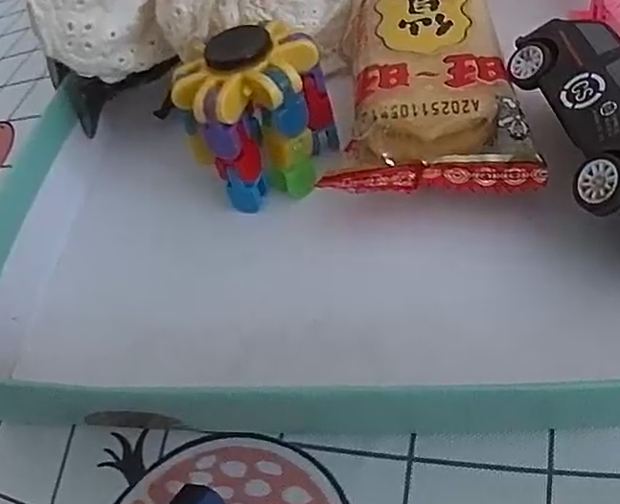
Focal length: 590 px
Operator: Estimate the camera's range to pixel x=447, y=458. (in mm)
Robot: The camera is 112 millimetres from pixel x=447, y=458.
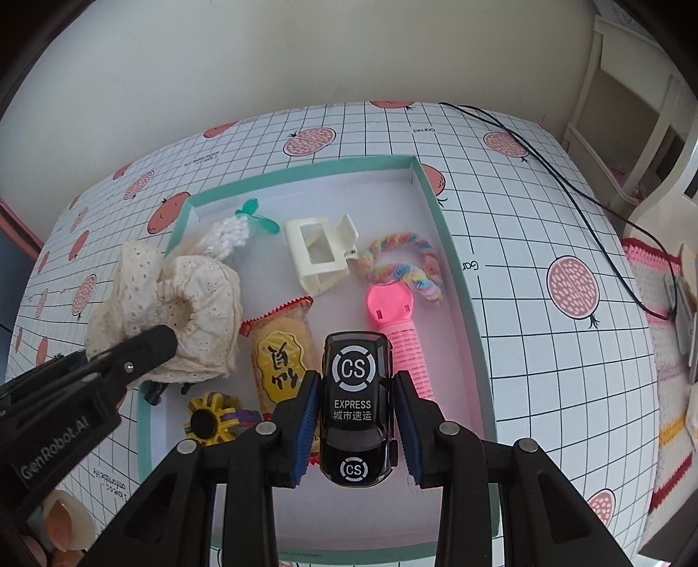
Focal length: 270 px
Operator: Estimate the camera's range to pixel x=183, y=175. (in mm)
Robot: The camera is 294 millimetres from pixel x=183, y=175.
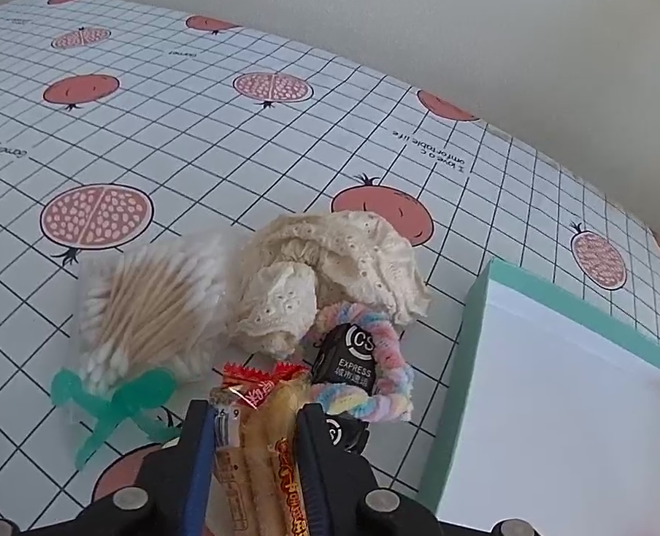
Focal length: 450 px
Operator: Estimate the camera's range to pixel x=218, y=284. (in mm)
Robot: The camera is 187 millimetres from pixel x=218, y=284.
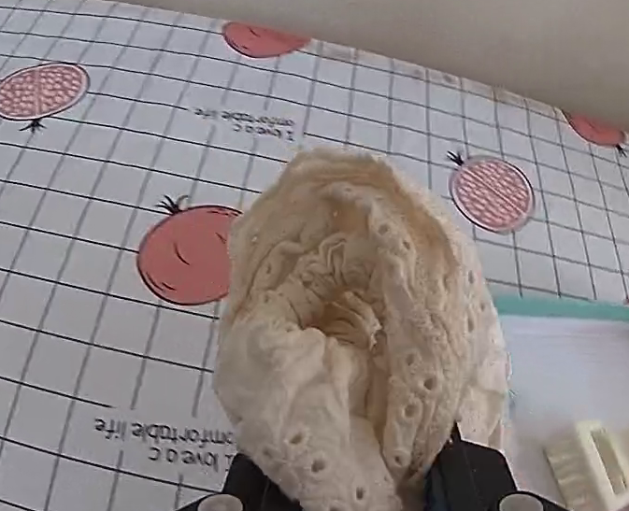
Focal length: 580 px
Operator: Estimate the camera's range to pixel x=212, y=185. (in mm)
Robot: The camera is 329 millimetres from pixel x=212, y=185.
